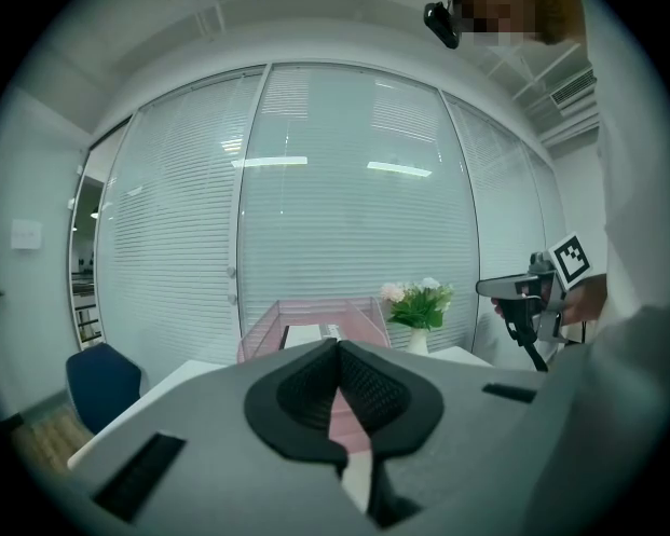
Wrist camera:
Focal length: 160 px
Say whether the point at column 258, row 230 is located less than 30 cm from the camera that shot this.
no

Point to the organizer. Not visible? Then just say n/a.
column 317, row 312

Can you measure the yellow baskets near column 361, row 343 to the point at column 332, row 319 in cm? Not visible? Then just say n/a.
n/a

